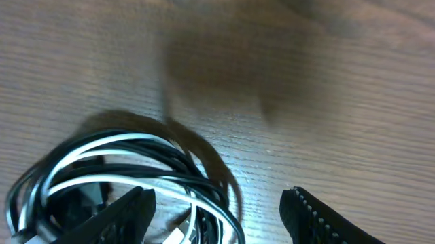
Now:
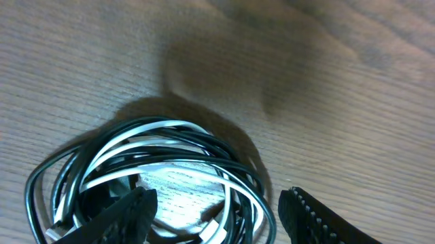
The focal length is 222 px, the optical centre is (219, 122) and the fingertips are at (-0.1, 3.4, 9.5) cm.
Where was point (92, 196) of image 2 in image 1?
[58, 204]
